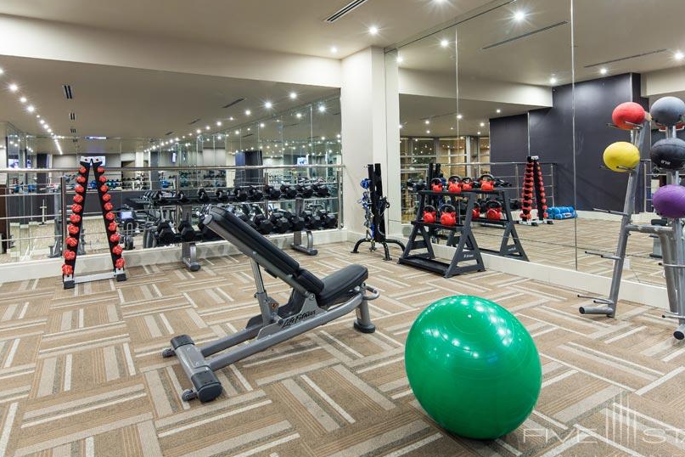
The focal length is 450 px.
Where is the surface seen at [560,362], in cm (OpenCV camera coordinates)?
(112, 69, 233)

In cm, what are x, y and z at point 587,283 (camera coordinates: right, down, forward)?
(199, 45, 370)

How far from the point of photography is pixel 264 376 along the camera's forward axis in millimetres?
2202

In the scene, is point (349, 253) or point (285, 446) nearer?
point (285, 446)

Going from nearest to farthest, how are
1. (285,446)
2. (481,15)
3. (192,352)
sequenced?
(285,446) → (192,352) → (481,15)

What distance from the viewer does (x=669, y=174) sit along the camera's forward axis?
2964mm

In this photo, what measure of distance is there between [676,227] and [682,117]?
0.65 m

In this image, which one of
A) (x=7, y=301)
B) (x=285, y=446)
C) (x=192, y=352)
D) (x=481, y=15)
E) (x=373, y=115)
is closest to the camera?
(x=285, y=446)

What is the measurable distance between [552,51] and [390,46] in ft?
7.45

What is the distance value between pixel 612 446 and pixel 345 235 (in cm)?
518

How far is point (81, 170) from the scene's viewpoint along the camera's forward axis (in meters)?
4.22

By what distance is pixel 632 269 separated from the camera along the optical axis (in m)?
3.56

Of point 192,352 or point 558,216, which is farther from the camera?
point 558,216

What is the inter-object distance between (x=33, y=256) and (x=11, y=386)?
5.05 metres

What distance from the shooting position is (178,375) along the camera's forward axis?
2211mm

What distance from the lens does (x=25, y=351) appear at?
2.54 metres

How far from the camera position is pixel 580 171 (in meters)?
4.02

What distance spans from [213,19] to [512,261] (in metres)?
4.01

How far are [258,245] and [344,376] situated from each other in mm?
792

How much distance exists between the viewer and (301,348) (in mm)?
2566

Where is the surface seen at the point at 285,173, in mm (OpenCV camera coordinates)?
(-1099, -1041, 8695)

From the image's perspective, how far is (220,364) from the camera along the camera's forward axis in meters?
2.19

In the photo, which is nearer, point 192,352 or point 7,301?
point 192,352
